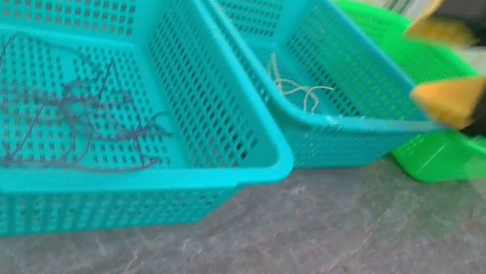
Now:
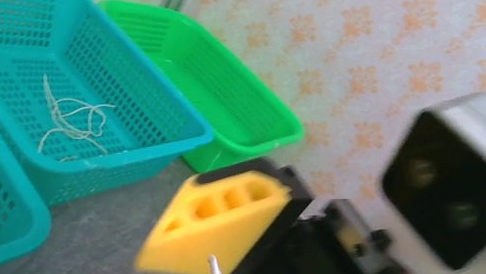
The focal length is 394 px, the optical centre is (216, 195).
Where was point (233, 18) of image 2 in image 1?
hidden
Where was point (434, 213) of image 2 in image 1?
moved
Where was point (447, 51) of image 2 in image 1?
out of view
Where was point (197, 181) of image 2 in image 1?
moved
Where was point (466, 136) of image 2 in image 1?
out of view
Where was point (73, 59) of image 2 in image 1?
[293, 50]
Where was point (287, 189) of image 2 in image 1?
moved
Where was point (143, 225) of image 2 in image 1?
[351, 211]
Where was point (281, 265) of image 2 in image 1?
out of view
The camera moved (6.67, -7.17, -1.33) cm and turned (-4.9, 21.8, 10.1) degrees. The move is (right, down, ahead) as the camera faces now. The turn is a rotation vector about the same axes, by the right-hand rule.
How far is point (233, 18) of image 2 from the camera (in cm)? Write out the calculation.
Match in image 1: hidden, so can't triangulate
Estimated depth ~ 76.9 cm
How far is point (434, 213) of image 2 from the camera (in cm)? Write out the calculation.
Match in image 1: it moved, so can't triangulate
Estimated depth ~ 12.9 cm
